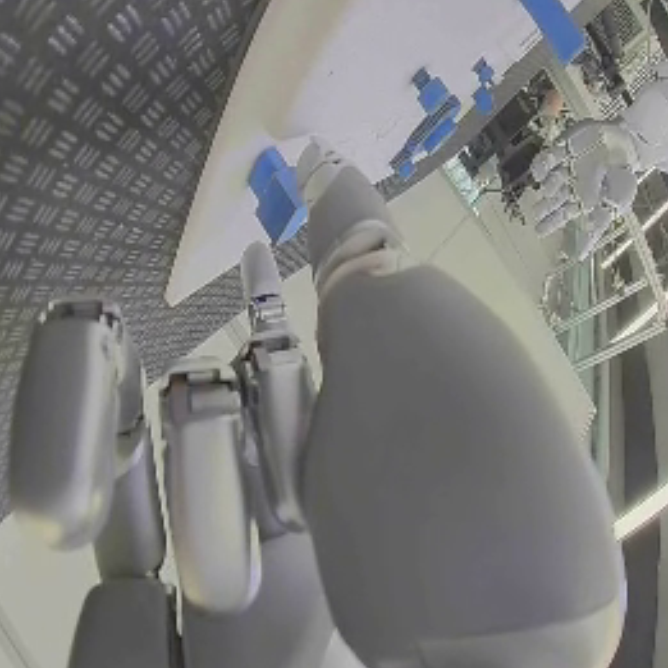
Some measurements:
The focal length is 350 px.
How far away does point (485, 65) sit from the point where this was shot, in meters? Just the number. 0.224
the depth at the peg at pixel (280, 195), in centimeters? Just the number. 12.4
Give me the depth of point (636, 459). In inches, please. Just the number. 75.6
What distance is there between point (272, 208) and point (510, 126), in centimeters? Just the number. 196.4
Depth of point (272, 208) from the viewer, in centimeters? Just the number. 12.8
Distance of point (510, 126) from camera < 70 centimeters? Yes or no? No
